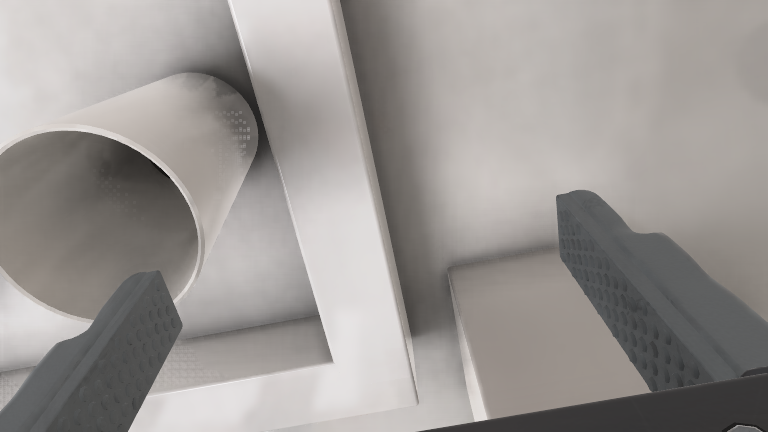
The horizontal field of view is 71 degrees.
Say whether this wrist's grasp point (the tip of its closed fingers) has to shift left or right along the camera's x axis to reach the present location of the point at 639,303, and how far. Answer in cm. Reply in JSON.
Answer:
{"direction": "right", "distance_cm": 5.4}

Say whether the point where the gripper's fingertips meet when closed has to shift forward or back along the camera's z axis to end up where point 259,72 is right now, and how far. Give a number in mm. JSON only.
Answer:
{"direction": "forward", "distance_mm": 68}

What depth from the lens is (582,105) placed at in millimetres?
290

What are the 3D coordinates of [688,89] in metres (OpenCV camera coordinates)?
(0.164, -0.068, 0.288)

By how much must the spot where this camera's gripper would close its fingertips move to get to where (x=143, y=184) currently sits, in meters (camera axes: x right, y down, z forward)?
(-0.110, -0.028, 0.107)

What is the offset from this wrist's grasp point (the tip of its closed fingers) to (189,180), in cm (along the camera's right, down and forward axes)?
(-5.4, -2.4, 1.5)

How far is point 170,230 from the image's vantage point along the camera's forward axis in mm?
239

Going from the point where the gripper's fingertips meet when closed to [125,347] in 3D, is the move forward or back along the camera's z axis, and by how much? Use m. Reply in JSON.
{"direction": "back", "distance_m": 0.025}

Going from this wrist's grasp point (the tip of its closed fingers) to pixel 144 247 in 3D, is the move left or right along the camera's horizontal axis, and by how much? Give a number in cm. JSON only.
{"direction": "left", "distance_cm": 9.3}

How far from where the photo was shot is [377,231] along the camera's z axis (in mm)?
251

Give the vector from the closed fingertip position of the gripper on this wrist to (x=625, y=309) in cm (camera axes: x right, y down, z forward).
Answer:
(5.6, 0.6, -4.3)

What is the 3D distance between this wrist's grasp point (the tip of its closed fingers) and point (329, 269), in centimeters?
10.9

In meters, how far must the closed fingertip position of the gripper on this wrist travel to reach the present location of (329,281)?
0.113

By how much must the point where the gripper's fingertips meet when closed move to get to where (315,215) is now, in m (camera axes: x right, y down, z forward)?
(-0.025, -0.014, 0.095)

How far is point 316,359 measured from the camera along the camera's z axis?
28.7 cm

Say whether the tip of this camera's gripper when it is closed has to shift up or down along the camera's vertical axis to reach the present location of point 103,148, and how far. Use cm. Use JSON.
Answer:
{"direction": "up", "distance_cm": 4.3}

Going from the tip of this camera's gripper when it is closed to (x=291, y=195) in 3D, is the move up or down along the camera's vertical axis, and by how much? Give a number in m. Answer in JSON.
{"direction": "up", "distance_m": 0.023}

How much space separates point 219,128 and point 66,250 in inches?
2.84

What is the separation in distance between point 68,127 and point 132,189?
10.1cm

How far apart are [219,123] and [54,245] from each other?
75mm
